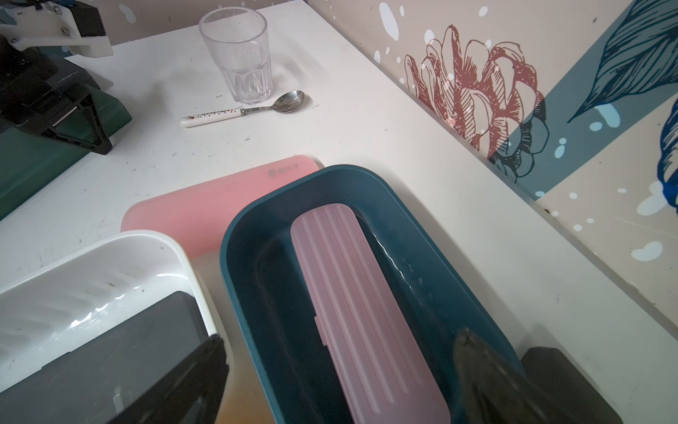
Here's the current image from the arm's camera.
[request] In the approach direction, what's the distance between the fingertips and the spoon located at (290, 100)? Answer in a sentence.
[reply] Along where the gripper points, the separation between its tips and the spoon located at (290, 100) is 32.4 cm.
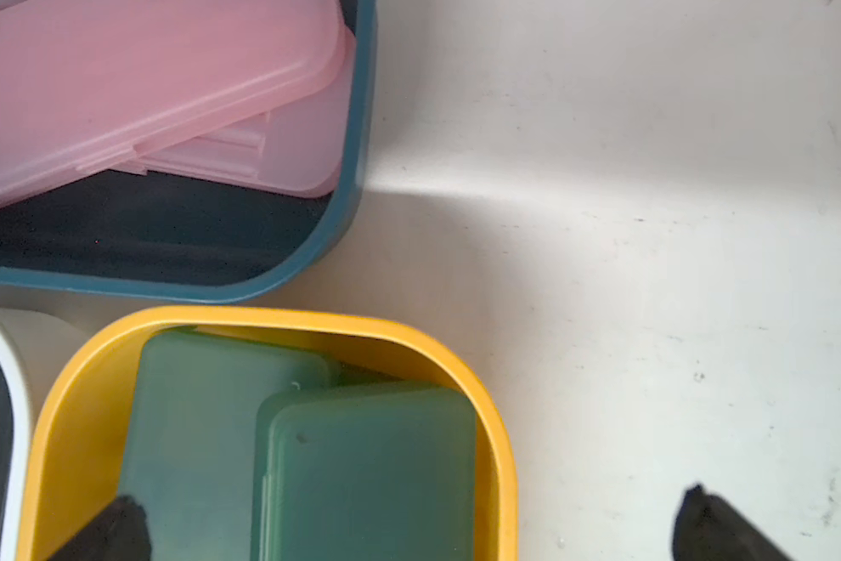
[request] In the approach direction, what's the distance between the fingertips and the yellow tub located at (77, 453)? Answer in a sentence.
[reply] Along where the gripper points, the separation between its tips and the yellow tub located at (77, 453) is 8.1 cm.
